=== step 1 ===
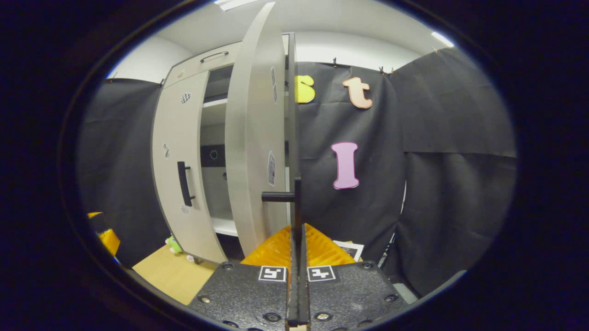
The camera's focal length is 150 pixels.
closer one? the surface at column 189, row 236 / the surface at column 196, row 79 the surface at column 196, row 79
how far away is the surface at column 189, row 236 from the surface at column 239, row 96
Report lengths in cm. 17.2 cm
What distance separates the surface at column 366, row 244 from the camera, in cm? 37.6 cm
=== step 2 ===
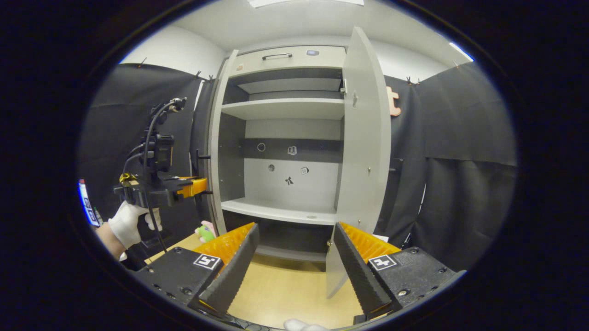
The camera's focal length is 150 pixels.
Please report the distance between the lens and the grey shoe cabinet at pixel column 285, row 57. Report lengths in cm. 34.2 cm
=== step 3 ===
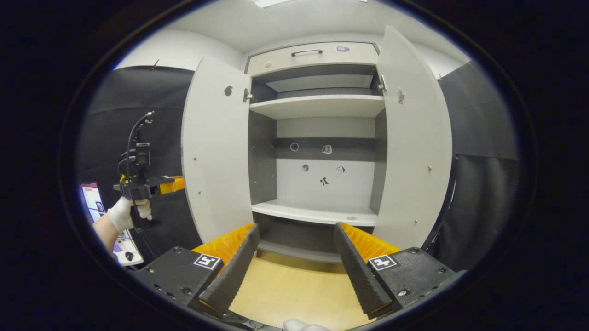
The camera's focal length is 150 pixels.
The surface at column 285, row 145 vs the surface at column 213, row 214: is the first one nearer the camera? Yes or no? no
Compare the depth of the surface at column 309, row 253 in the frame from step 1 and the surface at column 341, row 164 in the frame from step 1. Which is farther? the surface at column 341, row 164 in the frame from step 1
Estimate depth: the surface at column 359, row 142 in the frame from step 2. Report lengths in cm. 23.1 cm
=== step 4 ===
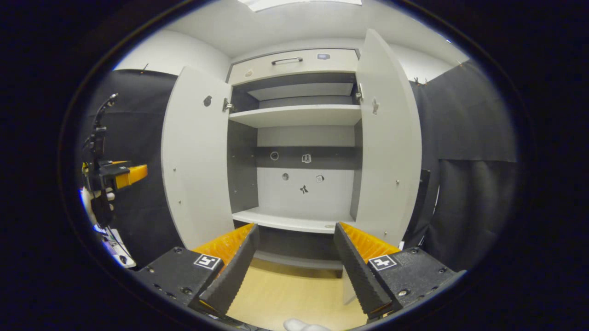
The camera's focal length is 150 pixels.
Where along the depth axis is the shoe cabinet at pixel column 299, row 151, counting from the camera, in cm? 62.7 cm
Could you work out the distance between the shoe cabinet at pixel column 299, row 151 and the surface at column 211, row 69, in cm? 51.5 cm
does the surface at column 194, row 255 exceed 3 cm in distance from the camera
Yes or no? yes
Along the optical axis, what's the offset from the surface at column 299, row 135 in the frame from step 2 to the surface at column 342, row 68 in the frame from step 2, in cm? -30.5 cm
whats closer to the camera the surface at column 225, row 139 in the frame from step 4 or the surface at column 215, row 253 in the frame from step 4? the surface at column 215, row 253 in the frame from step 4
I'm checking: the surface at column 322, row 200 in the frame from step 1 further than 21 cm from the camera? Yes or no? yes
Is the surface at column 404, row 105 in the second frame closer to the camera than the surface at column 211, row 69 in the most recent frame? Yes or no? no
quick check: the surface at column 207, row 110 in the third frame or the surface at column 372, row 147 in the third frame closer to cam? the surface at column 207, row 110 in the third frame
